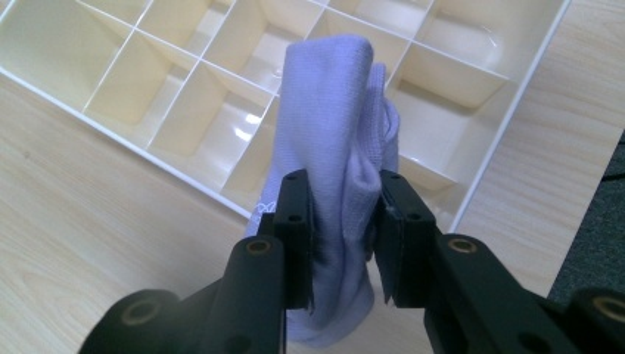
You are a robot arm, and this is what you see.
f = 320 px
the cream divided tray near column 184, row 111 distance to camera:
21.2 cm
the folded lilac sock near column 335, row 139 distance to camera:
9.0 cm
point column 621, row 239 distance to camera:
81.5 cm
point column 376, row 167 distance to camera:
9.7 cm
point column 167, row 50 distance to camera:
22.6 cm
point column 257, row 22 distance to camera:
23.6 cm
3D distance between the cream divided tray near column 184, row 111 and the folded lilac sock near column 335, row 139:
15.6 cm
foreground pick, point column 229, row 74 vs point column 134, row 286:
point column 229, row 74
